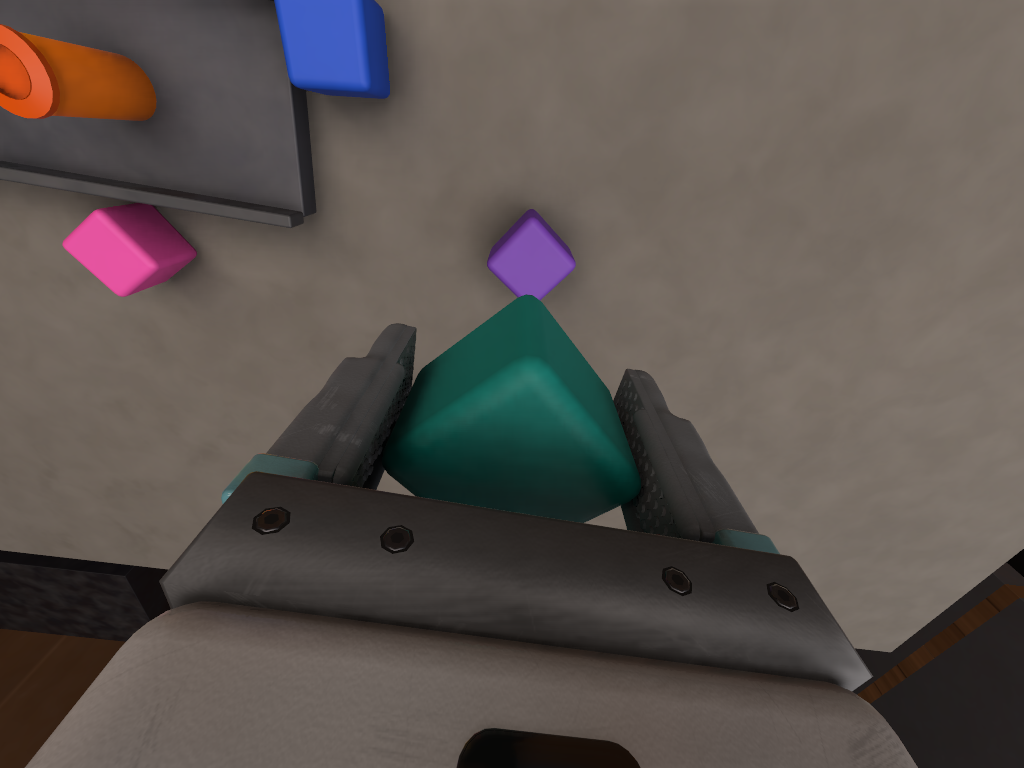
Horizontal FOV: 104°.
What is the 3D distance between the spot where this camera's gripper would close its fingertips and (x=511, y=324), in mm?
42

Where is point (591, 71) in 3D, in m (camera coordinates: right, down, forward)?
(0.060, -0.235, 0.301)

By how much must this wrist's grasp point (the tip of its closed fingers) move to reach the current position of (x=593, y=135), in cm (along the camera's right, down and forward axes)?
(6.4, -19.8, 16.8)

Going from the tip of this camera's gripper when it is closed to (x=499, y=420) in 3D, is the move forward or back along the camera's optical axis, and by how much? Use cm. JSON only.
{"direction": "back", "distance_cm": 5.8}

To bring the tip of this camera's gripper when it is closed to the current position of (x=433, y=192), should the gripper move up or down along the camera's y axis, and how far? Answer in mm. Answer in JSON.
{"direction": "up", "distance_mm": 164}

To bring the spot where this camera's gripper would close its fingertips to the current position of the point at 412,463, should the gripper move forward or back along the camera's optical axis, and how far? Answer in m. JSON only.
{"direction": "back", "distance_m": 0.050}

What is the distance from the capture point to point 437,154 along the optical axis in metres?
0.331

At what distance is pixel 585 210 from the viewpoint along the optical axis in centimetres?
35.0

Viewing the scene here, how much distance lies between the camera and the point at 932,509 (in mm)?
527

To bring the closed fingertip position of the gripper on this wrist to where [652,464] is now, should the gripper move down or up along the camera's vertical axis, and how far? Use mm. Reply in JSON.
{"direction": "down", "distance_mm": 24}

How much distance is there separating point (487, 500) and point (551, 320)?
0.058 metres

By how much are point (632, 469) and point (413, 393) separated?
0.231 feet

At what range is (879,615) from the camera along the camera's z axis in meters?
0.653

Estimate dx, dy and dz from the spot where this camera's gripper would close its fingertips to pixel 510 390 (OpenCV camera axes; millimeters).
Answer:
(-2, 3, -61)

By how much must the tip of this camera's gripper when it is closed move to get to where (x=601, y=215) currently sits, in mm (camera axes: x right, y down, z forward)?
(77, -147, 199)

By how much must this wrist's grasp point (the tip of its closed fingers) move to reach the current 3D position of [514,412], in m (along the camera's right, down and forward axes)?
(-0.001, 0.008, -0.059)

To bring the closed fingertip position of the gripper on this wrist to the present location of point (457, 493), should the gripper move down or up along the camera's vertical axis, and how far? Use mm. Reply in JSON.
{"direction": "down", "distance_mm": 32}

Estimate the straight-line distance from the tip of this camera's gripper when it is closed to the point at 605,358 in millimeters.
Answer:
289

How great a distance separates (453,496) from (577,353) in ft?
0.201

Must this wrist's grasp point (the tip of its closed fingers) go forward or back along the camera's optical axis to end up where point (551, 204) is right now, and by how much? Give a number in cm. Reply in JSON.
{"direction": "forward", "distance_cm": 19.5}
